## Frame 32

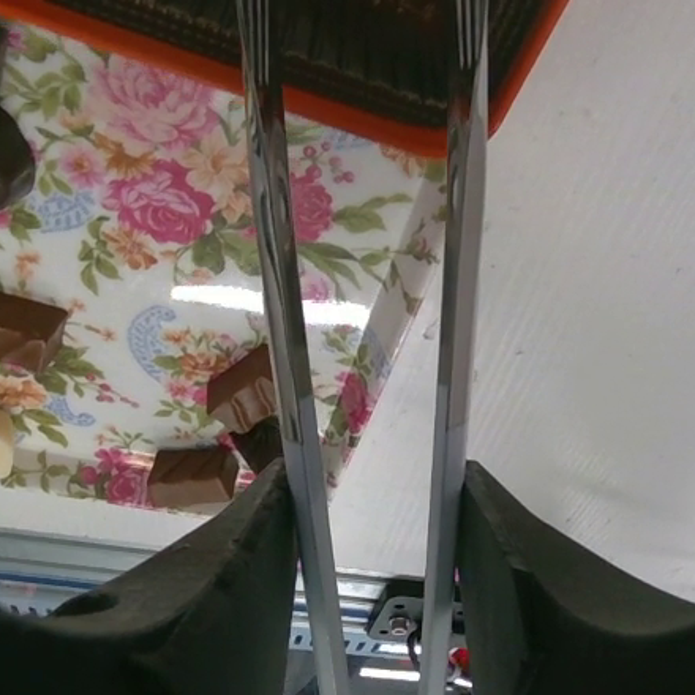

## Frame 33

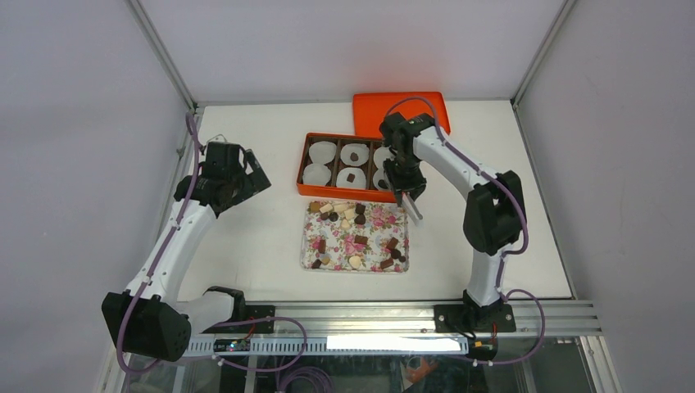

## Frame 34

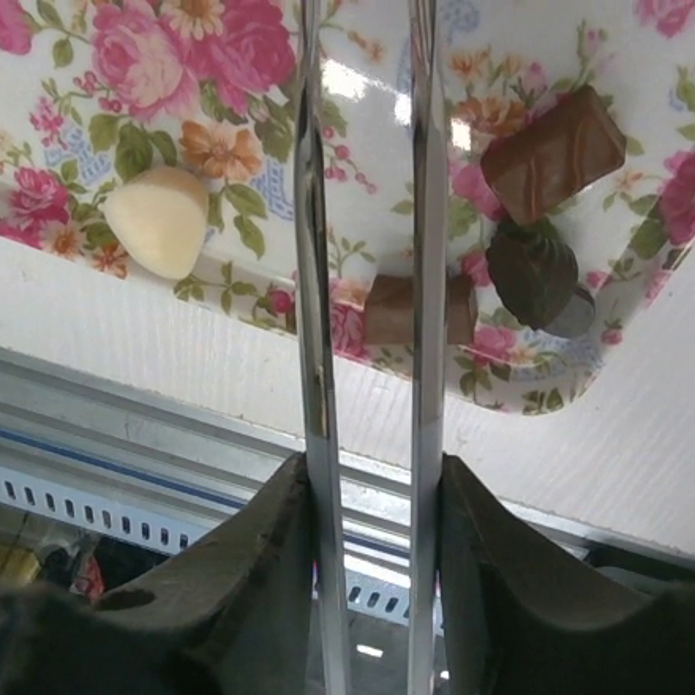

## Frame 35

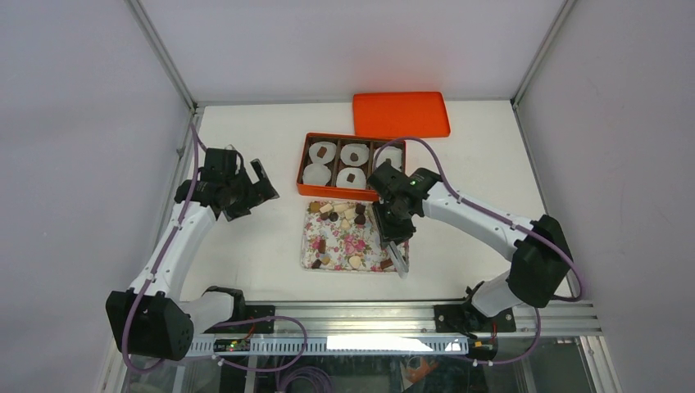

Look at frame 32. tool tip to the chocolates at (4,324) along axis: 7.9 cm.
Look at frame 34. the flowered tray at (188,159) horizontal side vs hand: Left.
